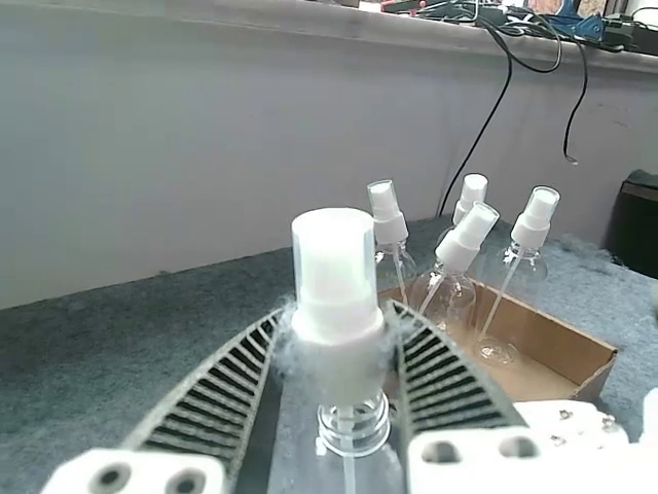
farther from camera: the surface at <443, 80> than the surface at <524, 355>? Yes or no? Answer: yes
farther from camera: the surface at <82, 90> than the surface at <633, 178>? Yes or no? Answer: no
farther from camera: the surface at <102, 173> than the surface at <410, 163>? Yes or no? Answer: no
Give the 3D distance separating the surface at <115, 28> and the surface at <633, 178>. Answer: It's about 1130 millimeters.
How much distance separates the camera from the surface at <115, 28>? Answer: Close to 423 millimeters.
